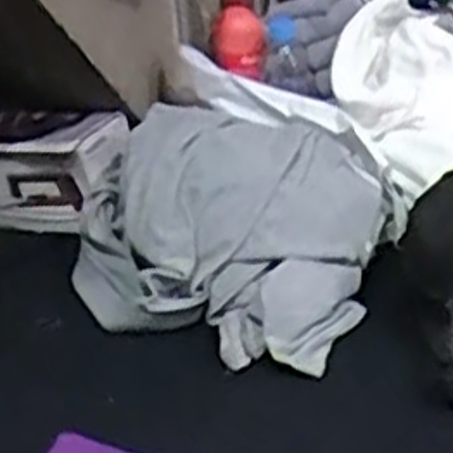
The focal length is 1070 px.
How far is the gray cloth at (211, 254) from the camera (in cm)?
113.3
